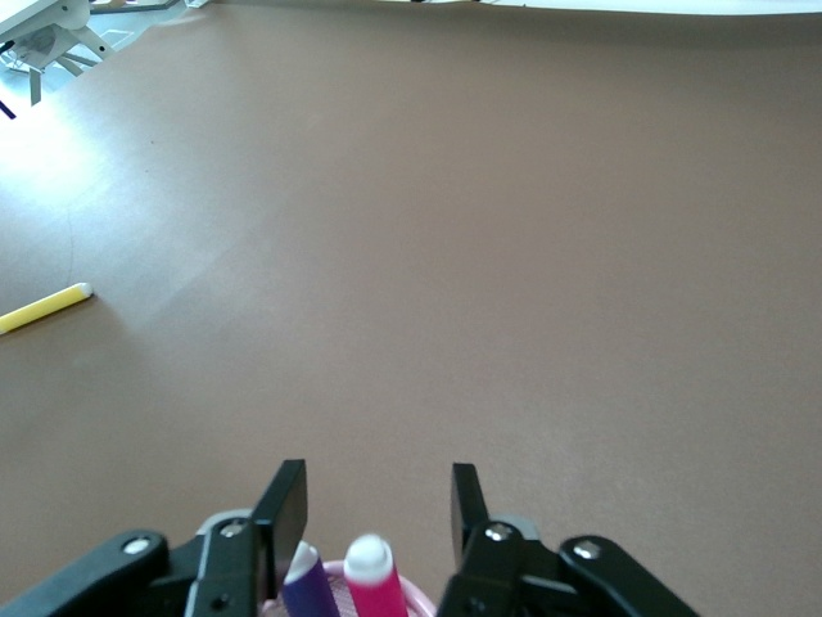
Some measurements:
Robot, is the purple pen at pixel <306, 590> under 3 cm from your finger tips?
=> no
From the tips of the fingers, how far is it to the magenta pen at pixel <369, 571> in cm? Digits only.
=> 2.7
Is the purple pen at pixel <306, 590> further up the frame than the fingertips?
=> no
